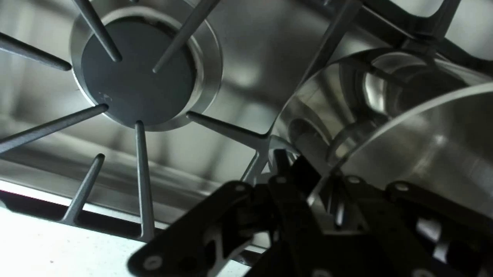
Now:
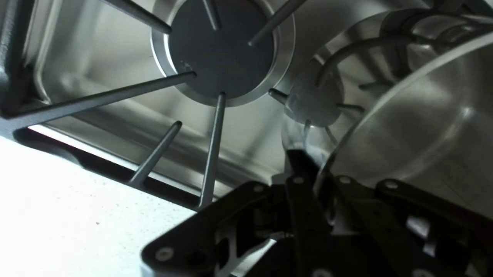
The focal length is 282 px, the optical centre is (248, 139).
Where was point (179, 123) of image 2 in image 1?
[101, 155]
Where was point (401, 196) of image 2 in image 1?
on the gripper
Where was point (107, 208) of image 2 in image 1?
[59, 245]
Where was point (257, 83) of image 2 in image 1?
[182, 106]
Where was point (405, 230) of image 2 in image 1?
on the gripper
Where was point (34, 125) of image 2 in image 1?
out of view
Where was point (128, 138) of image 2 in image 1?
[64, 173]
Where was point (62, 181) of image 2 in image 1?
[6, 223]
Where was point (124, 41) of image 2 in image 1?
[46, 78]
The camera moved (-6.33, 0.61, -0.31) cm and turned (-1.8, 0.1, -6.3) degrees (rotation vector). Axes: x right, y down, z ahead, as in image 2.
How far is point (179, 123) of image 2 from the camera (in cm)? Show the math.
Same point in image 1: (101, 155)
Lens distortion: small
Corrected for the turn = (101, 155) rotated by (1.8, -0.1, 6.3) degrees = (100, 130)
Disparity in x = 100 − 179 = -79 px
Pixels from centre = 100 − 248 = -148 px
Depth = (focal length × move right − pixels from centre × move ahead) / disparity = (282 × (-6.33) − (-148) × (-0.31)) / (-79) = (-1785.06 − 45.88) / (-79) = -1830.94 / (-79) = 23.2 cm
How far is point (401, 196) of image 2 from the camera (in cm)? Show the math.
Same point in image 1: it moves with the camera, so can't triangulate
Depth by eye ≈ 11.4 cm
